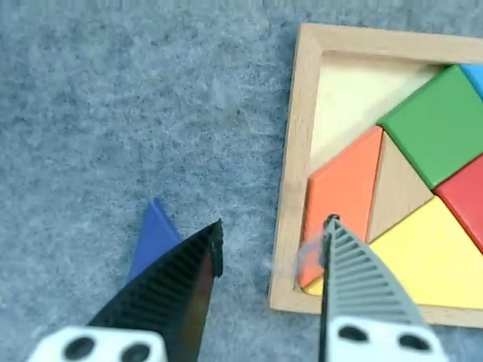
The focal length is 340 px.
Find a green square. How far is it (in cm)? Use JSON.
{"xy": [435, 126], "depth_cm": 13.4}
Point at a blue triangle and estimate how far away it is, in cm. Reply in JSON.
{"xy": [160, 237], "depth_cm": 14.6}
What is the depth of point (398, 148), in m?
0.136
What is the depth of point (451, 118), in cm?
13.3
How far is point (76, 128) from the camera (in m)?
0.147
